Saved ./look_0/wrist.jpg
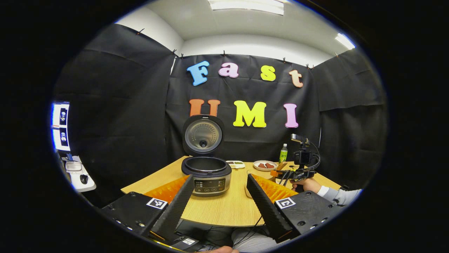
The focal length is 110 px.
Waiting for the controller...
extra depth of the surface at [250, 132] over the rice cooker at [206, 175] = 66.6 cm
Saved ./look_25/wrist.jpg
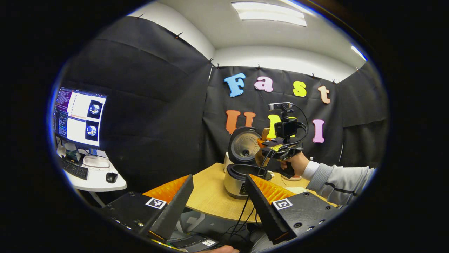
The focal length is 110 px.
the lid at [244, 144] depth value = 65.0 cm
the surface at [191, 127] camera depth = 110.3 cm
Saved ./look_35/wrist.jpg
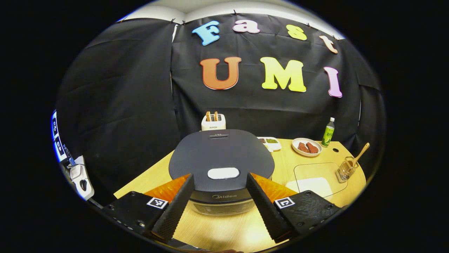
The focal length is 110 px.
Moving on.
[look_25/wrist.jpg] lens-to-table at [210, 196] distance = 43.8 cm
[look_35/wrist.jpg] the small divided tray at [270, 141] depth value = 60.4 cm
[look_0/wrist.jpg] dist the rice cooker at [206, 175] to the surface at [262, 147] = 79.0 cm
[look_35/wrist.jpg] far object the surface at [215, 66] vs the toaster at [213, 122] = the surface at [215, 66]
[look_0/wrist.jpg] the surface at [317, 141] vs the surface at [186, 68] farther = the surface at [186, 68]
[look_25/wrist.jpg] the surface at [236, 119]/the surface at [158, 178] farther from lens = the surface at [236, 119]
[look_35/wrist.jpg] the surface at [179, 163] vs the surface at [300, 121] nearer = the surface at [179, 163]
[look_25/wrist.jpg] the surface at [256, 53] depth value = 153.6 cm
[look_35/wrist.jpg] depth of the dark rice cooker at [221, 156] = 18.8 cm
